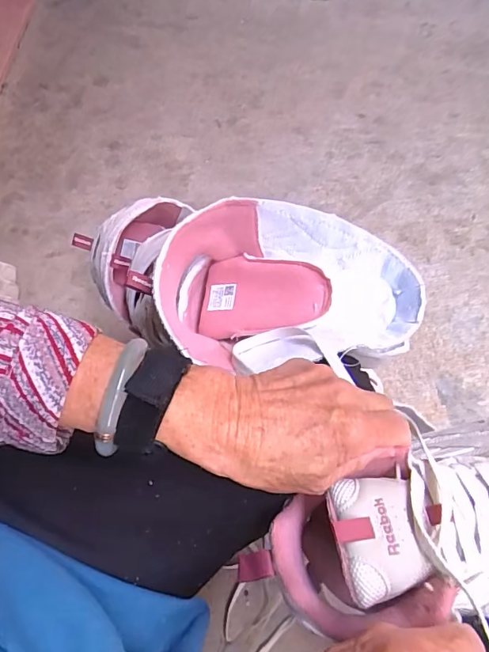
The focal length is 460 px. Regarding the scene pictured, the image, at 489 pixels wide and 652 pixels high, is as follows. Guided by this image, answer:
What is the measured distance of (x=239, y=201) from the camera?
388mm

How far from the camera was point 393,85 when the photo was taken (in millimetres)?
1101

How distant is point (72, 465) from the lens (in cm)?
30.9

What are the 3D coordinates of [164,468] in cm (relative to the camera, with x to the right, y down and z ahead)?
(-5.3, 9.5, 30.7)

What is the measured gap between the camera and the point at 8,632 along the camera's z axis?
0.25 metres

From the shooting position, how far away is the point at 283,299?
401mm

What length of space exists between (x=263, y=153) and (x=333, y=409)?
2.885 ft

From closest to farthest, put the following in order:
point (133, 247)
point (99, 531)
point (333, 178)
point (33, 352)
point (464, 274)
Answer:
point (33, 352)
point (99, 531)
point (133, 247)
point (464, 274)
point (333, 178)

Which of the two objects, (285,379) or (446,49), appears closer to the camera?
(285,379)

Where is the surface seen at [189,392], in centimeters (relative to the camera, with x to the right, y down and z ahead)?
(-3.0, 3.6, 24.8)

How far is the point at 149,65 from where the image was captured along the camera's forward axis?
117.2cm

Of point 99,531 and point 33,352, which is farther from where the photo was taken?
point 99,531

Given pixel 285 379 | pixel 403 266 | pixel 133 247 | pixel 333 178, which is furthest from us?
pixel 333 178

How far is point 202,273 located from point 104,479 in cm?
21.2

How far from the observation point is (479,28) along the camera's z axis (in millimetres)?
1233

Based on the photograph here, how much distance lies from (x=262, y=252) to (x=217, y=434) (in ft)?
0.71

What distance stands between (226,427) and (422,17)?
1.46 m

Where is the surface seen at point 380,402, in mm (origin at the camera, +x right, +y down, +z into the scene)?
(82, 46, 277)

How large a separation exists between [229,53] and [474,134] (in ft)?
2.14

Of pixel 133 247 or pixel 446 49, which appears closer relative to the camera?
pixel 133 247

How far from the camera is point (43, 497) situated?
0.30m

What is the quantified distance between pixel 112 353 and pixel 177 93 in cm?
104.1

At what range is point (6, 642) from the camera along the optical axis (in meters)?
0.25
